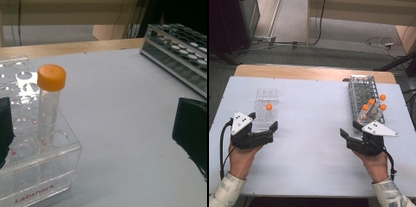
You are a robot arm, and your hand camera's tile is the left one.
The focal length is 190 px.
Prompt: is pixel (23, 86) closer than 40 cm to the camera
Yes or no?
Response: Yes

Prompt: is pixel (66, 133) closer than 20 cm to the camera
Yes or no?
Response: Yes

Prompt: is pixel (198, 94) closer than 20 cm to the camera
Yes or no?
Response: No

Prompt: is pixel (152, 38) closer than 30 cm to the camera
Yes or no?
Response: No

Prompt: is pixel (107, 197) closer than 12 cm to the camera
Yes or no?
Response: No

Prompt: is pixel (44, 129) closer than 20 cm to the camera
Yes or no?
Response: Yes

